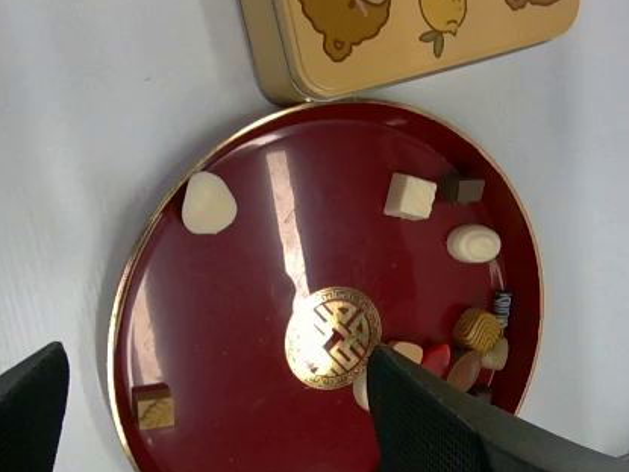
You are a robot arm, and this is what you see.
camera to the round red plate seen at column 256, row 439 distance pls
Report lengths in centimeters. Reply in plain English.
Seen from the camera, the round red plate lies at a depth of 39.2 centimetres.
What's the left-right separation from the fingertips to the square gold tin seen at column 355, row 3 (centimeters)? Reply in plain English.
To line the gripper up with the square gold tin, it needs to move 6.8 centimetres right.
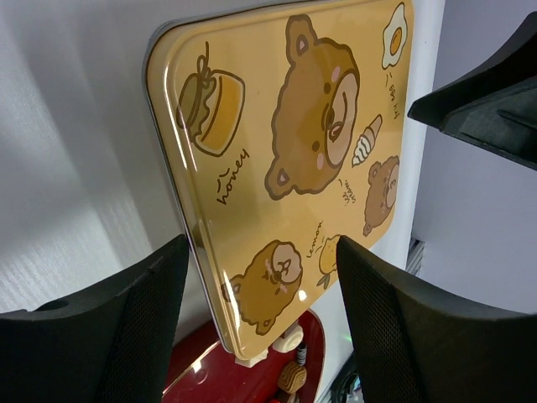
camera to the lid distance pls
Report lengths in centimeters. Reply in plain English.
Seen from the camera, the lid lies at a depth of 14.5 centimetres.
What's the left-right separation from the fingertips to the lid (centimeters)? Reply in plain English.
To line the gripper up with the lid, it needs to move 0.8 centimetres right.
